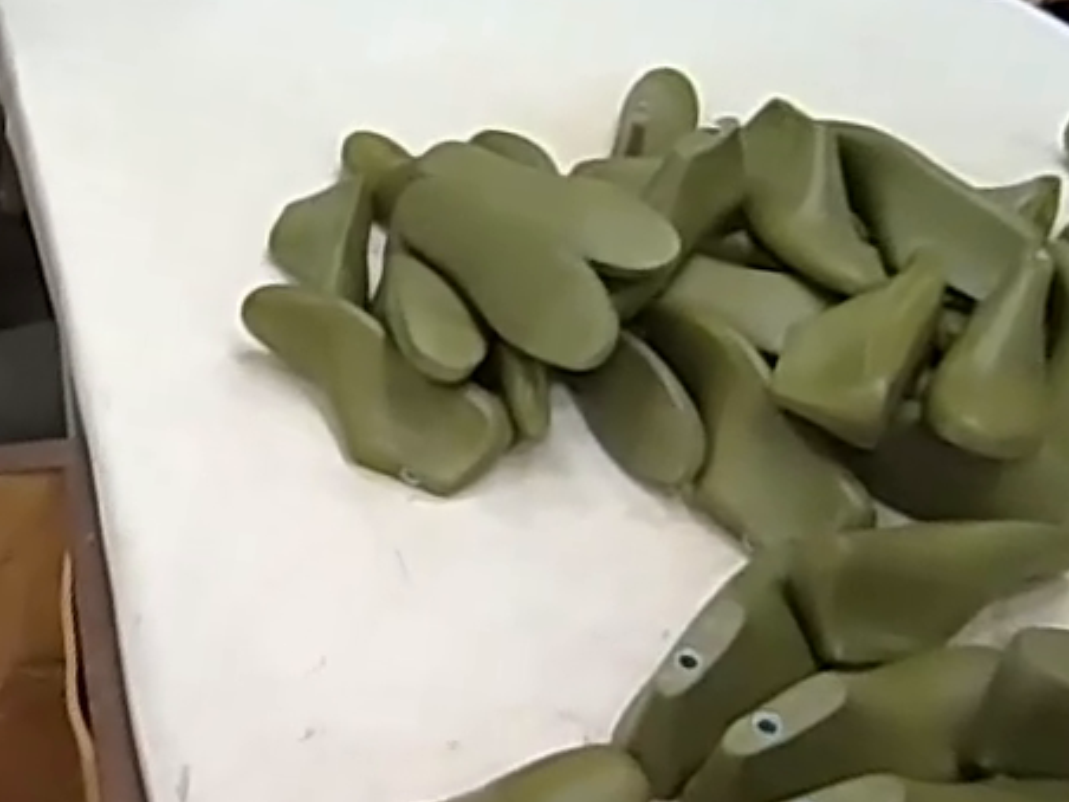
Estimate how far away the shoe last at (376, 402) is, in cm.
106.5
